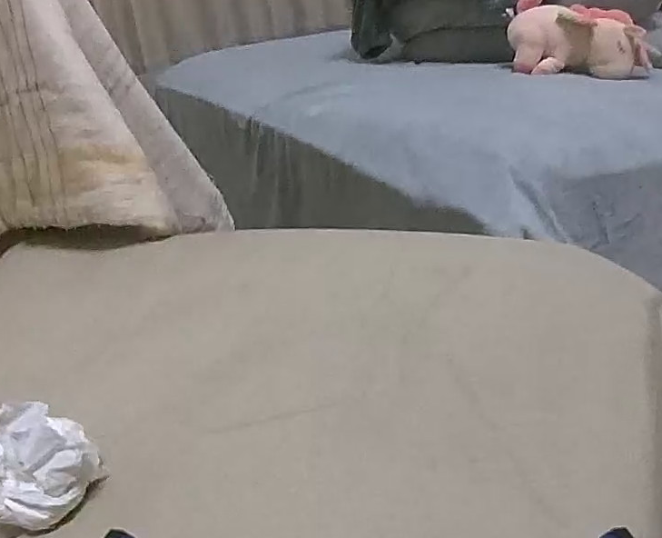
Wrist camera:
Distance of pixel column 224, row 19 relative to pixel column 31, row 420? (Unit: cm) 242.6
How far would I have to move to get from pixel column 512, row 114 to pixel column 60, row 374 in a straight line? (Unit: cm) 65.7
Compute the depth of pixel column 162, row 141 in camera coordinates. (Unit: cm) 50.9
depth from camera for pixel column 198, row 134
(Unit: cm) 142.4
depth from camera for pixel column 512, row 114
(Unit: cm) 73.2
